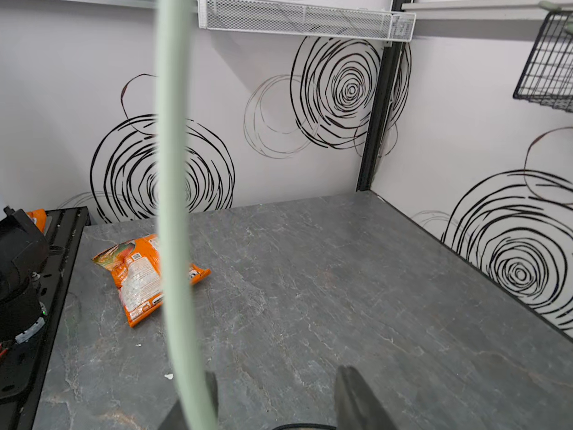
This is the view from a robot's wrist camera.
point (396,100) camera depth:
83.0 cm
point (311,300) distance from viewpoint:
50.0 cm
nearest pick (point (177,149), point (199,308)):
point (177,149)
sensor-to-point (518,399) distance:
39.9 cm
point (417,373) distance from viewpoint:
41.3 cm
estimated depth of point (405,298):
52.8 cm
